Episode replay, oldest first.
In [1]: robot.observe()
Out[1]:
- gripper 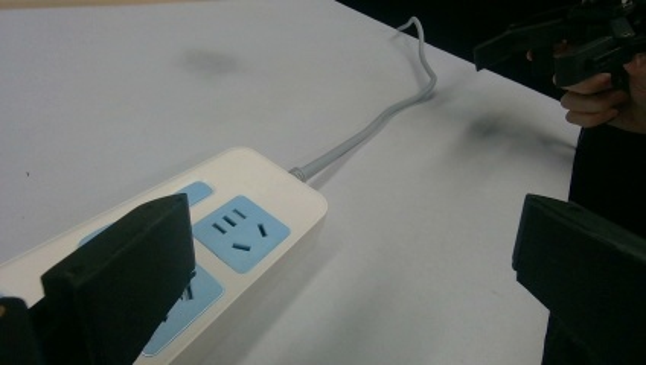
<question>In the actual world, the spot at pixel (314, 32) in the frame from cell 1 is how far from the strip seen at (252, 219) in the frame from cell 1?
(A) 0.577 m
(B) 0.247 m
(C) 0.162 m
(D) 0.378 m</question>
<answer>(D)</answer>
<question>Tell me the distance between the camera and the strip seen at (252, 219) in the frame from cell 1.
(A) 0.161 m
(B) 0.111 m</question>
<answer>(A)</answer>
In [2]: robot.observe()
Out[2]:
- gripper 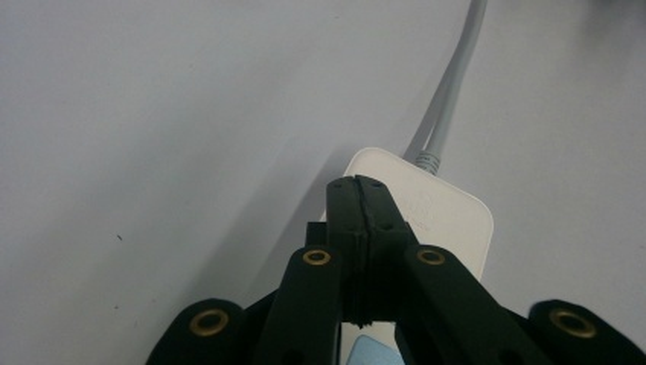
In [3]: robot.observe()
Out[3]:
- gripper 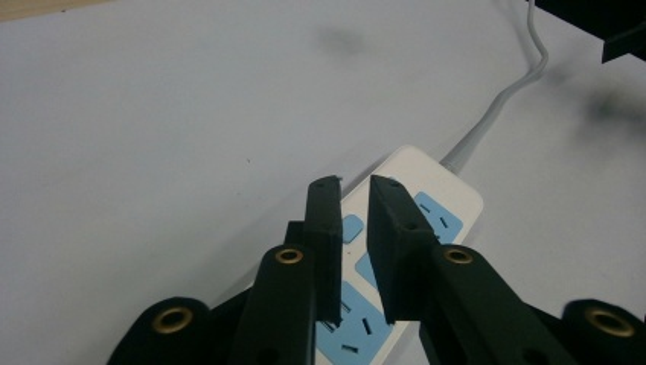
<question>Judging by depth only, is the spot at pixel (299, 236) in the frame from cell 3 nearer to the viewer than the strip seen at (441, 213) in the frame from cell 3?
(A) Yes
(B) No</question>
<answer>(A)</answer>
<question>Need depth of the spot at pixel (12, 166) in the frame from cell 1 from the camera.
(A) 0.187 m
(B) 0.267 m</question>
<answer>(A)</answer>
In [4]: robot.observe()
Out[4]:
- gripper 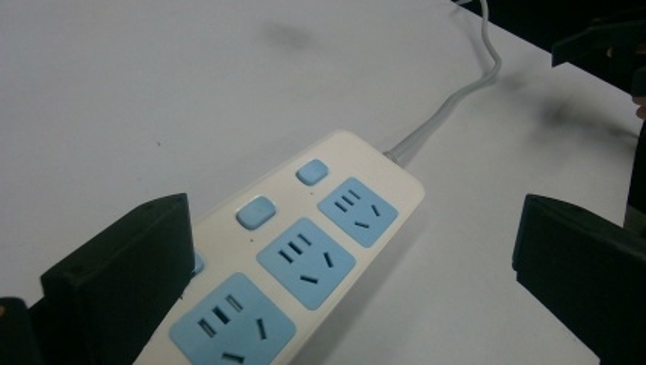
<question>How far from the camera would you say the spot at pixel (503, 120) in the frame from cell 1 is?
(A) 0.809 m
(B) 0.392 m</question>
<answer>(B)</answer>
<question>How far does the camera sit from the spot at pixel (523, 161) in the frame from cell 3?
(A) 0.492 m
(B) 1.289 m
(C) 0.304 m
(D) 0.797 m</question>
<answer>(C)</answer>
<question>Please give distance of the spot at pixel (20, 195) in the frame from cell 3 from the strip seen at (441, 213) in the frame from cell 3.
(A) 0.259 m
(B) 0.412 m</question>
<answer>(A)</answer>
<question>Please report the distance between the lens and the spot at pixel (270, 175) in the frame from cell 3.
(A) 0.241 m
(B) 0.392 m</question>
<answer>(A)</answer>
